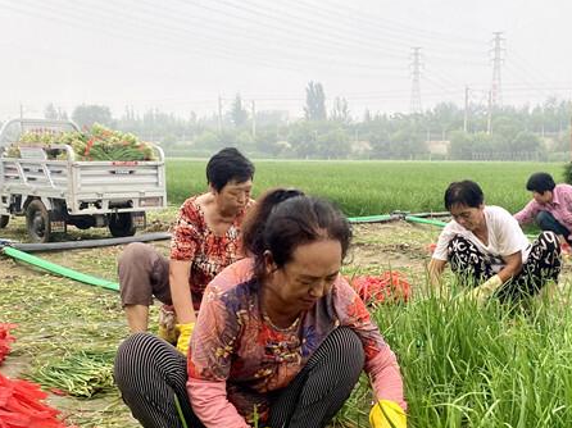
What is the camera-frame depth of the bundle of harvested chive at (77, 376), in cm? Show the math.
Opposite edges: (30, 374), (112, 374)
True size parallel to the image plane ≈ 35.4 cm
Size in pixels = 112 − 30 = 82 px
Focal length ≈ 730 px
Depth = focal length × true size ÷ size in pixels = 730 × 35.4 ÷ 82 = 315.1 cm
